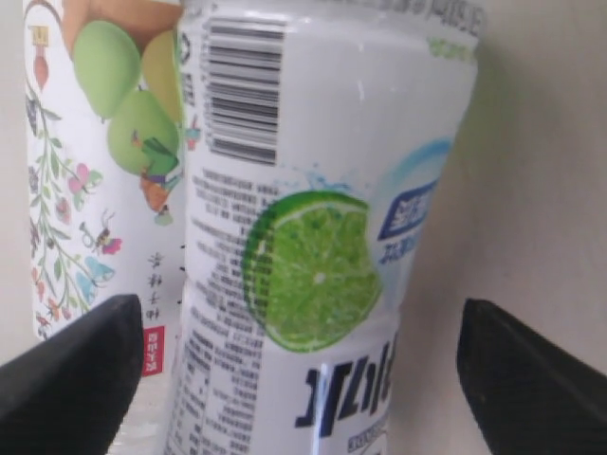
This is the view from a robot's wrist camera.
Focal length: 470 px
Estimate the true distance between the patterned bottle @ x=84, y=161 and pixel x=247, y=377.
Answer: 7.3 cm
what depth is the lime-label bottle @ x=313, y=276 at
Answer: 9.6 cm
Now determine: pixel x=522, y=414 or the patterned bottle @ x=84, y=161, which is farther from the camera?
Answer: The patterned bottle @ x=84, y=161
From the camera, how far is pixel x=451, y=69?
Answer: 9.0 cm
